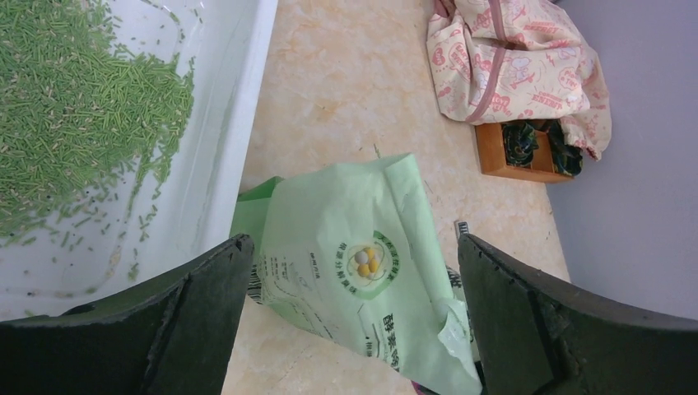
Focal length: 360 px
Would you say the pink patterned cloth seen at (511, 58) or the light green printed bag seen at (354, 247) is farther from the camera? Probably the pink patterned cloth.
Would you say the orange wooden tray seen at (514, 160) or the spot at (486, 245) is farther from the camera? Probably the orange wooden tray seen at (514, 160).
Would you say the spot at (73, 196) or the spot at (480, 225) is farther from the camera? Probably the spot at (480, 225).
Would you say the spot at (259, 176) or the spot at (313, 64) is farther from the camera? Probably the spot at (313, 64).
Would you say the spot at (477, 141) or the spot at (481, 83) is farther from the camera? Probably the spot at (477, 141).
